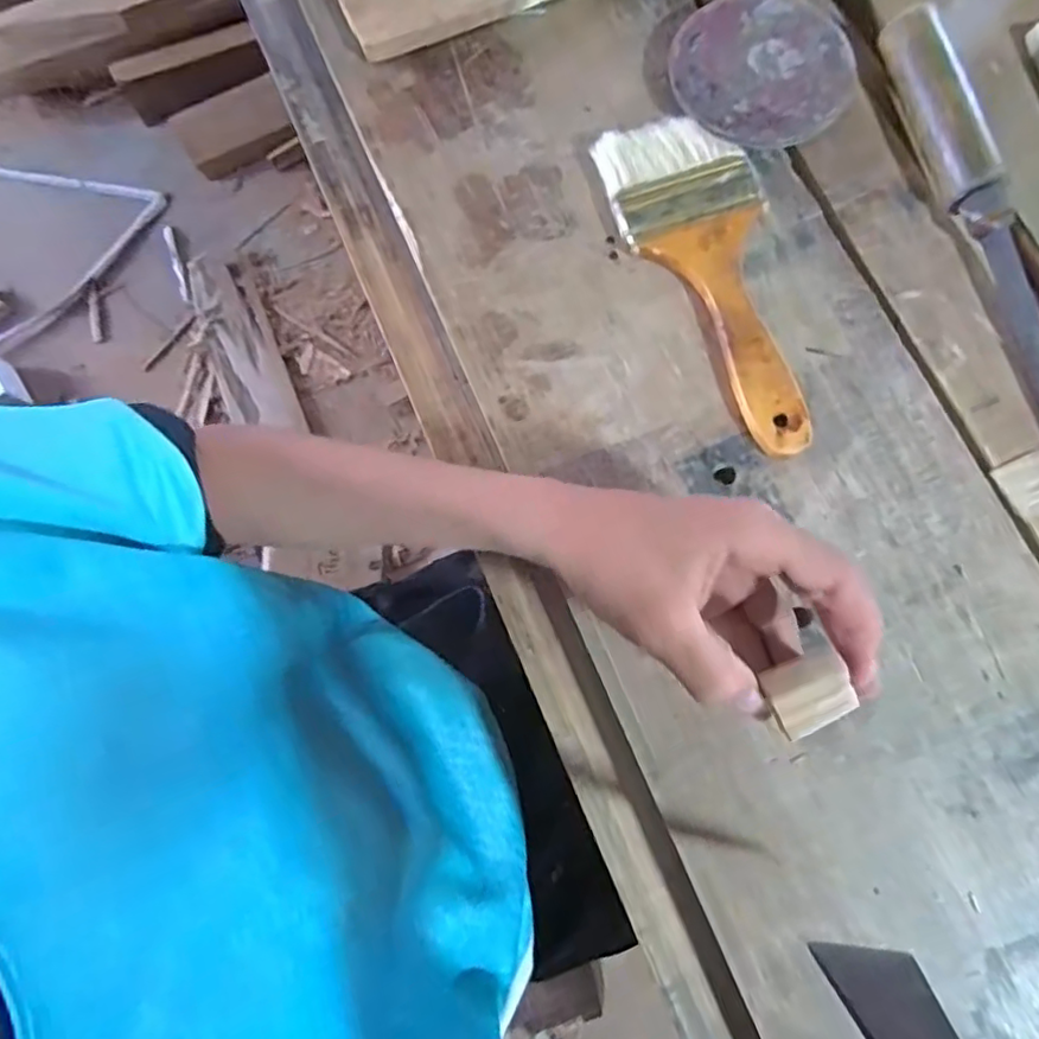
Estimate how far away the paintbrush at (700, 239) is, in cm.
32.9
